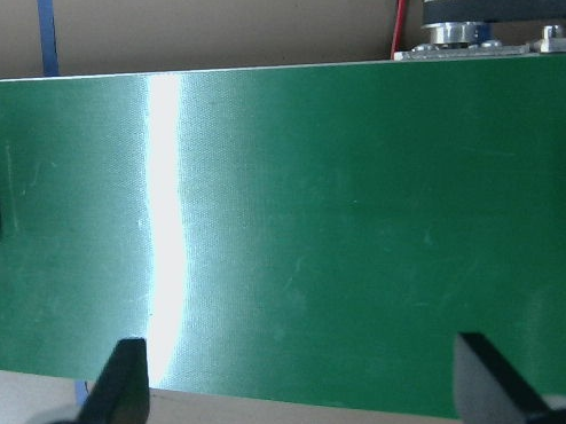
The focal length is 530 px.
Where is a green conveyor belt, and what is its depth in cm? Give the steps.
Location: (299, 228)
Edge pixels: (255, 70), (255, 397)
Size in pixels = 397 − 70 = 327 px
Actual size ≈ 14.9 cm
Distance = focal length × actual size / size in pixels = 530 × 14.9 / 327 = 24.1 cm
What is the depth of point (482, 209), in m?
0.211
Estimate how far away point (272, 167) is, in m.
0.230
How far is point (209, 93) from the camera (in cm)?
23.1
